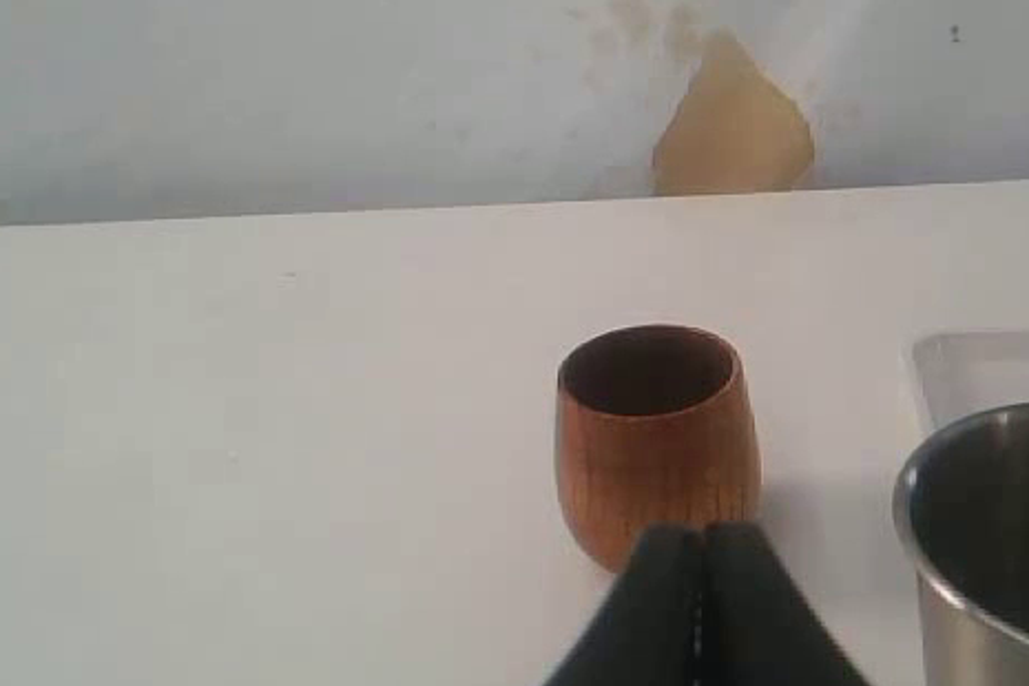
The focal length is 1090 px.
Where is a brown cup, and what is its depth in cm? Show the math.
Location: (656, 441)
Opposite edges: (556, 462), (751, 422)
Span in the image = √((751 − 556)² + (462 − 422)²) = 199 px
True span ≈ 6.9 cm
Distance = focal length × true span / span in the image = 1090 × 6.9 / 199 = 37.8 cm
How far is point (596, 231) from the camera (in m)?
0.68
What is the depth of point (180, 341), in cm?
57.9
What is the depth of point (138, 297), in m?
0.62
